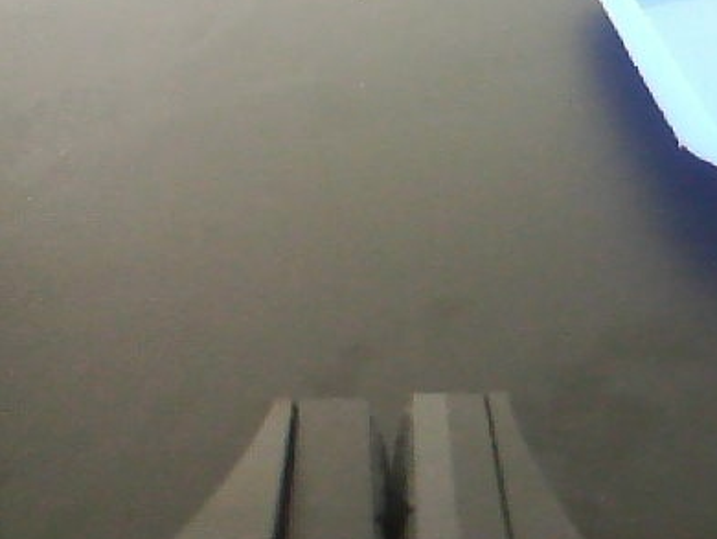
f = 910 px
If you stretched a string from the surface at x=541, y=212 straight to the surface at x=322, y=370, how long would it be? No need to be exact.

The distance from the surface at x=541, y=212 to the surface at x=322, y=370 is 11 cm.

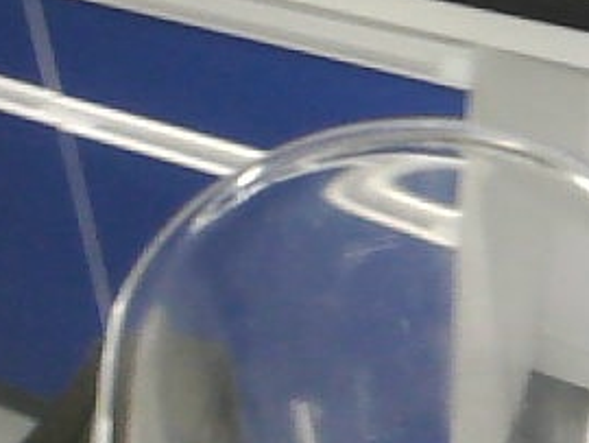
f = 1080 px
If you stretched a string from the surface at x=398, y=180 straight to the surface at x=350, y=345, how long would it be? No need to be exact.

The distance from the surface at x=398, y=180 to the surface at x=350, y=345 is 2 cm.

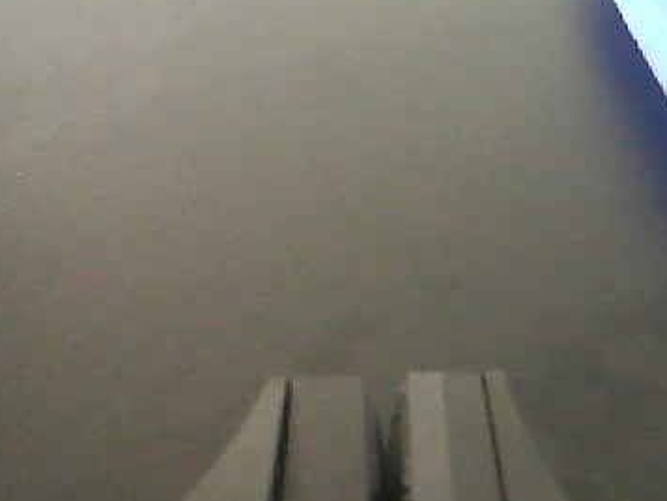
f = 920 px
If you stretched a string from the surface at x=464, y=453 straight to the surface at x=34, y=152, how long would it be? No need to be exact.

The distance from the surface at x=464, y=453 to the surface at x=34, y=152 is 39 cm.

